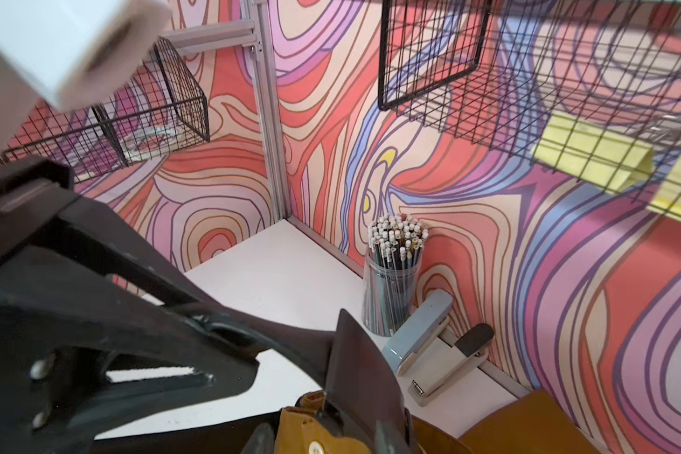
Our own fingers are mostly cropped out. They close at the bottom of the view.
> 200 millimeters forward along the gripper axis — would that still leave it short of the pencil cup? Yes or no?
yes
